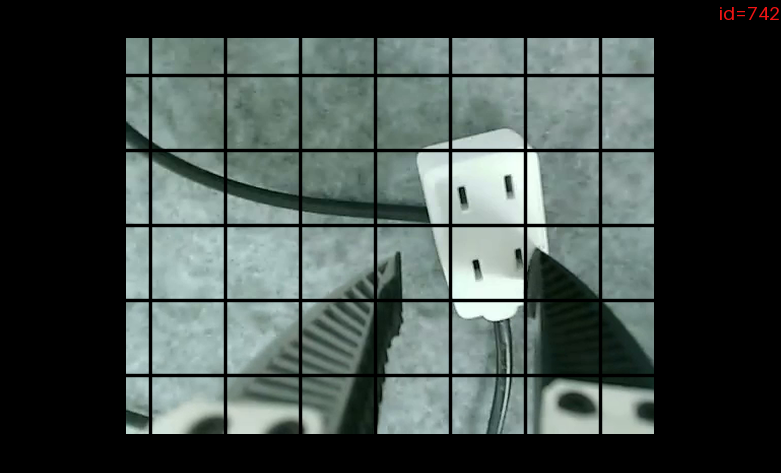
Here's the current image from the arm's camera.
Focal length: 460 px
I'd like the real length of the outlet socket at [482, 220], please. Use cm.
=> approx. 5 centimeters
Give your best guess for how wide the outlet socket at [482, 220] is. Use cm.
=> approx. 3 centimeters
